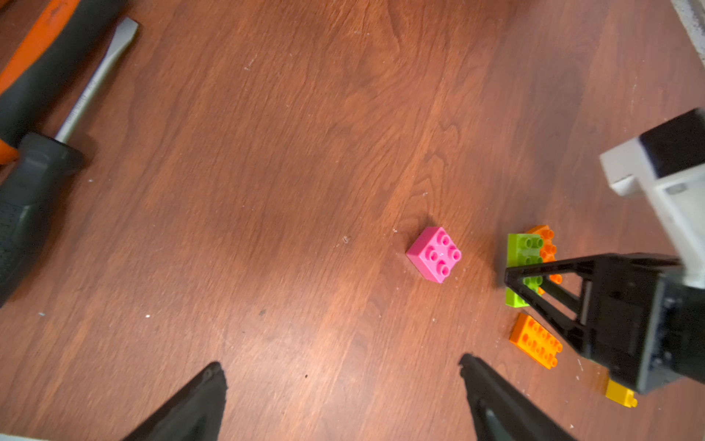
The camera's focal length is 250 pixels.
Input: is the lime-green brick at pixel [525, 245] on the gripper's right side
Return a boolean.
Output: true
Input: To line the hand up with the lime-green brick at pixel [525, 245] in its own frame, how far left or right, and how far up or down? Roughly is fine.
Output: right by 18cm, then down by 4cm
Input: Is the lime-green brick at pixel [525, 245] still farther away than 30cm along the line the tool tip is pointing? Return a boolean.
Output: false
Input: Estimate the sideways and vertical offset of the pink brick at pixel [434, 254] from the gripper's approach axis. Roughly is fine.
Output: right by 7cm, then down by 2cm
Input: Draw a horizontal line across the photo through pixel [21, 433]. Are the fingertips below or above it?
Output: above
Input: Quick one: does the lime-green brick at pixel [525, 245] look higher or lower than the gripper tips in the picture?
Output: higher
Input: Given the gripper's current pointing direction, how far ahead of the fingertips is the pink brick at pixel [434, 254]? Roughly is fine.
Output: approx. 11cm
